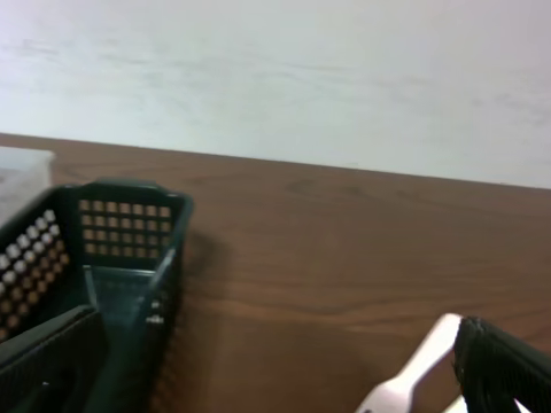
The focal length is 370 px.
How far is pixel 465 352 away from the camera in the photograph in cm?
8.9

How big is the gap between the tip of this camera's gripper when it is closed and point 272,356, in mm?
217

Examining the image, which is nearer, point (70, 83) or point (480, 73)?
point (480, 73)

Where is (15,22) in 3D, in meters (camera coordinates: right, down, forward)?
(-0.382, -0.271, 0.542)

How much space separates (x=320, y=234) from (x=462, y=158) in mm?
318

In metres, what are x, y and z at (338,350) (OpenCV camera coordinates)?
(0.051, 0.118, 0.304)

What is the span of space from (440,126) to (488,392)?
22.41 inches

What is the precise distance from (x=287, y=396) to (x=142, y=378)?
101mm

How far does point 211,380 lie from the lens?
0.27 meters

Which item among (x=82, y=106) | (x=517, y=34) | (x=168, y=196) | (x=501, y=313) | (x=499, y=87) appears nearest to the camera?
(x=168, y=196)

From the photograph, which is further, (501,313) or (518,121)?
(518,121)

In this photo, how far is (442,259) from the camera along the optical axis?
0.42 m

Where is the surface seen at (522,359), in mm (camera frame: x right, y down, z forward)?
(47, 29, 71)

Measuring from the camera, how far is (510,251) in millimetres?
449

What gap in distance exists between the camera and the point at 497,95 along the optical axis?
55.2 cm

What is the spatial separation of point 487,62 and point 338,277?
15.61 inches

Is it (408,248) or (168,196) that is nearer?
(168,196)

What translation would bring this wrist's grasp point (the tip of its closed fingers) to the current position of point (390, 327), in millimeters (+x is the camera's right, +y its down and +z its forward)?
(102, 73, 235)

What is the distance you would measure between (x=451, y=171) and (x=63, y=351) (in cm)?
64.4

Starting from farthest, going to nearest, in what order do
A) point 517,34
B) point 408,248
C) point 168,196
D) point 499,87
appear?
point 499,87
point 517,34
point 408,248
point 168,196

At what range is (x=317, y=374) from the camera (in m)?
0.28

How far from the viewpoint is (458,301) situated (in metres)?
0.37

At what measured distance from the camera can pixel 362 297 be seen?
361mm

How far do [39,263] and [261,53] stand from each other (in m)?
0.39

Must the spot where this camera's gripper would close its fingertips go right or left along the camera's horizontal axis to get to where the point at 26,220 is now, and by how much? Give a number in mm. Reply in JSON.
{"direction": "left", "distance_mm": 191}

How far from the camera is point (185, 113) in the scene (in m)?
0.59

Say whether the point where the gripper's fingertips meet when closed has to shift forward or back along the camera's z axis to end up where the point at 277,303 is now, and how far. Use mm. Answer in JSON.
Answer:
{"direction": "forward", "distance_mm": 251}
